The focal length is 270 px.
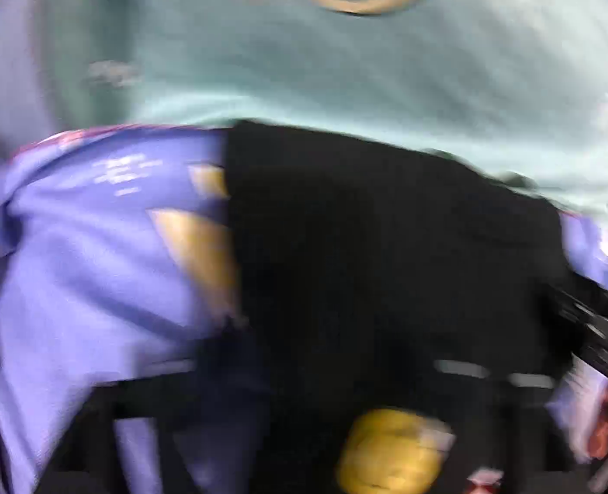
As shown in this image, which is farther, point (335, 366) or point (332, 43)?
point (332, 43)

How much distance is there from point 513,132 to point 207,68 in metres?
0.266

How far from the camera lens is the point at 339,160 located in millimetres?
138

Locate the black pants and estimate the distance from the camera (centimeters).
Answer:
(377,240), 12.2 centimeters

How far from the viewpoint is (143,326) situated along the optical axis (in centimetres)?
9.0

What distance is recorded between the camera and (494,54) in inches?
4.54

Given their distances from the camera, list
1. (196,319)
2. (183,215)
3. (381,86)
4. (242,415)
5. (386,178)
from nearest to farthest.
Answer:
(242,415) → (196,319) → (183,215) → (386,178) → (381,86)

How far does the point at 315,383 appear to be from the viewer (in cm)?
8.5

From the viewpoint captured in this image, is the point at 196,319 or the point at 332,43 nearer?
the point at 196,319

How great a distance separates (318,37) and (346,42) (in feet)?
0.060

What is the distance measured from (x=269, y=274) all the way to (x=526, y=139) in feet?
0.842

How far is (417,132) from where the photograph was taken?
185mm

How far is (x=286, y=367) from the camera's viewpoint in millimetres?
87

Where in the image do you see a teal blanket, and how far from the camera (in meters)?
(355, 71), 0.155 meters

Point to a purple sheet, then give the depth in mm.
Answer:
(95, 275), 94 mm

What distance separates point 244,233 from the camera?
4.39 inches

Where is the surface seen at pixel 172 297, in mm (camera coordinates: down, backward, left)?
(20, -99, 54)

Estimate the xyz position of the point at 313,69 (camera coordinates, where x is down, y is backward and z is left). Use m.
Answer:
(-0.125, -0.157, -0.006)

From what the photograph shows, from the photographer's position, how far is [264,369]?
0.280 ft

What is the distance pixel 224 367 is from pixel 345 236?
74 millimetres
